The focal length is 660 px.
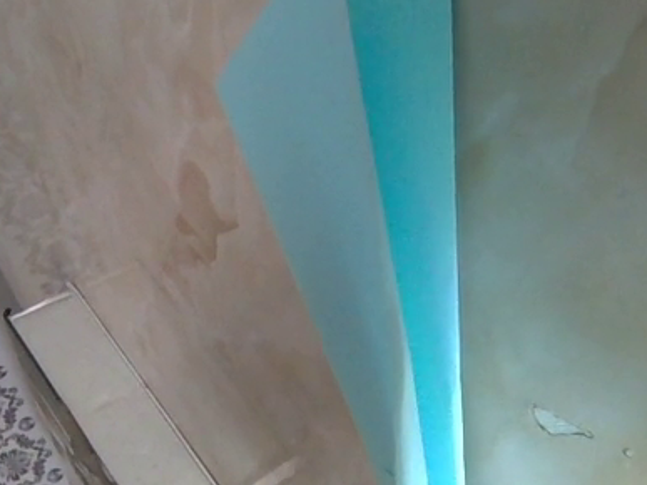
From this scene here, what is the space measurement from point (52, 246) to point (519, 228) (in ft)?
1.19

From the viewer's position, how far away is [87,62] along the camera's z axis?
0.757ft

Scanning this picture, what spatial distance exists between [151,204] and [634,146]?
7.31 inches

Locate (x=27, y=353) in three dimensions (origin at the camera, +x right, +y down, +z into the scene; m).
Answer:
(-0.159, 0.060, 0.368)

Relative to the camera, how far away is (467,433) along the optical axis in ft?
0.45

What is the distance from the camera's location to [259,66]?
14.4 cm

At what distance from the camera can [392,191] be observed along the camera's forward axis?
12.3cm

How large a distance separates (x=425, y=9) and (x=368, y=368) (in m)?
0.09

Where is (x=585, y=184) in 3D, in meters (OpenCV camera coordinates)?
(0.037, -0.008, 0.089)

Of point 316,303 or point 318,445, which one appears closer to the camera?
point 316,303

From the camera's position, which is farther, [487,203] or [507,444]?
[507,444]

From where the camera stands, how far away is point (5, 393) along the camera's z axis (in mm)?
683

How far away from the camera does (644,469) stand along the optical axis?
100 millimetres

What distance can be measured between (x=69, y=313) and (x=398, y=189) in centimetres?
31.6

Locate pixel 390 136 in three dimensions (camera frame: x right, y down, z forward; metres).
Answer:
(0.012, -0.019, 0.117)

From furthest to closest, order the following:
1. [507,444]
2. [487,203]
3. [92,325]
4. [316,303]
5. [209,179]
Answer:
[92,325]
[209,179]
[316,303]
[507,444]
[487,203]

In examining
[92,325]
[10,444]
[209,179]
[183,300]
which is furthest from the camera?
[10,444]

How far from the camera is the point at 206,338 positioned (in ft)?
0.82

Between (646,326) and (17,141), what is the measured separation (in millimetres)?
353

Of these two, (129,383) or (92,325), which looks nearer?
(129,383)

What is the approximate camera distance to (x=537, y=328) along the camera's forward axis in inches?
4.23

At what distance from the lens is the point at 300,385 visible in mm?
197

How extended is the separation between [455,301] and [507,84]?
0.146 feet
